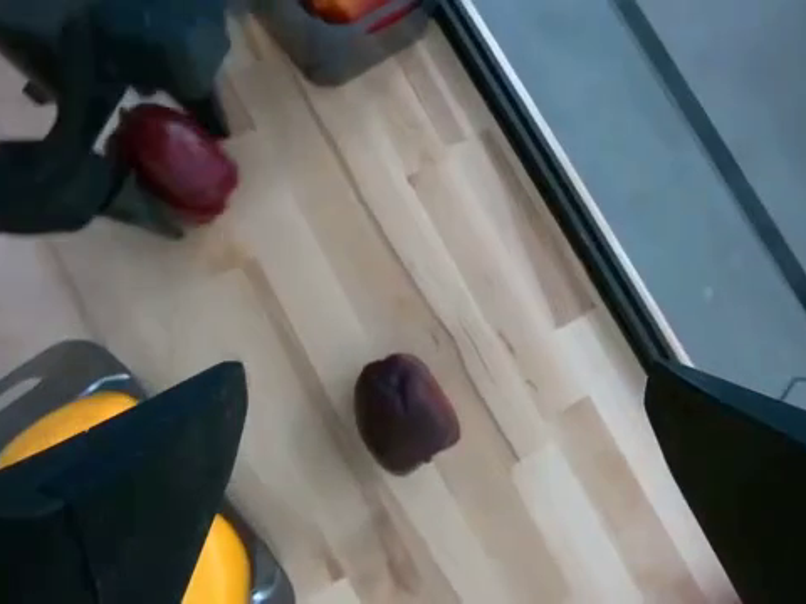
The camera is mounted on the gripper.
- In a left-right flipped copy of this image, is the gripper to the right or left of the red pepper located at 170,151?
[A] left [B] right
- A
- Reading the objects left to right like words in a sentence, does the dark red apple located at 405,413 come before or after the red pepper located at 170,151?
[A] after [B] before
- A
